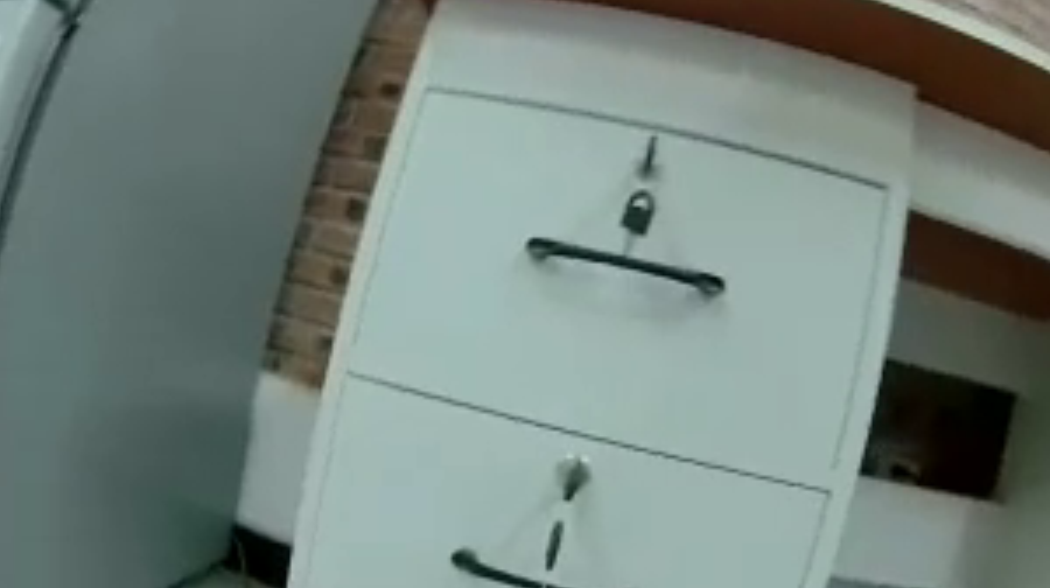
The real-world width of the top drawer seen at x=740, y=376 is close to 18.0 centimetres.
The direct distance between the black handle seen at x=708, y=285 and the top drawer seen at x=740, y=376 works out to 5.5 centimetres.
